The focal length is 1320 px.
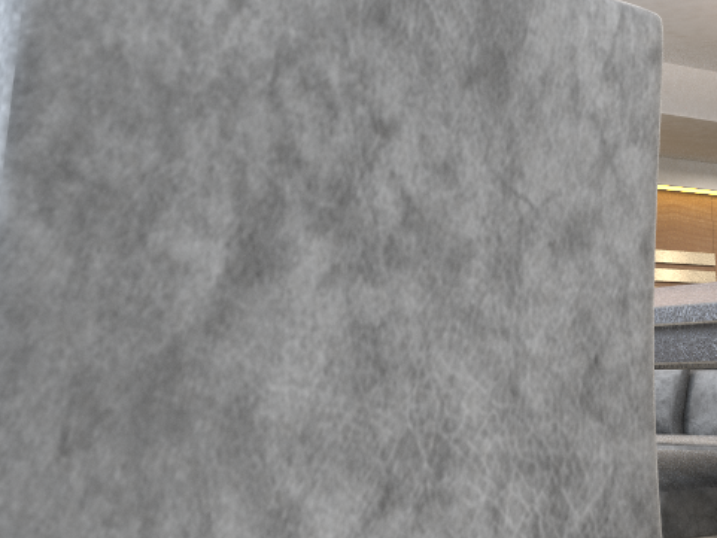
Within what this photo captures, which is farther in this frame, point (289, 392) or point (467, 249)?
point (467, 249)

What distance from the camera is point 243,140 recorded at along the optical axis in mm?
555

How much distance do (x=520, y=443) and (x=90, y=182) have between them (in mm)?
264

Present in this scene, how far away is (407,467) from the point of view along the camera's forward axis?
2.01 feet

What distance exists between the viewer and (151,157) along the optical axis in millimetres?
530

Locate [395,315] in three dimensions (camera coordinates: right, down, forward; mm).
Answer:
(17, 21, 608)

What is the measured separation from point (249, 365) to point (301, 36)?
0.47ft

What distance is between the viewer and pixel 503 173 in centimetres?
65

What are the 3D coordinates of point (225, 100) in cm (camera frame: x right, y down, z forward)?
(-6, -7, 55)

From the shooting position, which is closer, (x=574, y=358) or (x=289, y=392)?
(x=289, y=392)

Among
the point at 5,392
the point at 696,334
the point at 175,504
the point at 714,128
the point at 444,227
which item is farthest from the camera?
the point at 714,128

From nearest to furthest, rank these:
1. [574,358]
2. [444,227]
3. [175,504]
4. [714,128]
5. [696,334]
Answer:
[175,504]
[444,227]
[574,358]
[696,334]
[714,128]

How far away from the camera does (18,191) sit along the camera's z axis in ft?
1.63

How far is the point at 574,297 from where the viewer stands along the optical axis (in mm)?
682

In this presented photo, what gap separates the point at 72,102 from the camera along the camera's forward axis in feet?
1.66

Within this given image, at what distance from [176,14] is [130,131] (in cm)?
5

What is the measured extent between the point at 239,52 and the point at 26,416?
0.56 feet

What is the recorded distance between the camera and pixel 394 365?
609 mm

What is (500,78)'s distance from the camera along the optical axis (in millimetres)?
641

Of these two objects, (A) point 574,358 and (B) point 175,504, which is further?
(A) point 574,358

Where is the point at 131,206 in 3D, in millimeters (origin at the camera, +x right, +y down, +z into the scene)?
(-90, -25, 525)

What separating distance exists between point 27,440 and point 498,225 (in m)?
0.26

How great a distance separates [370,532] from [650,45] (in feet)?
1.00
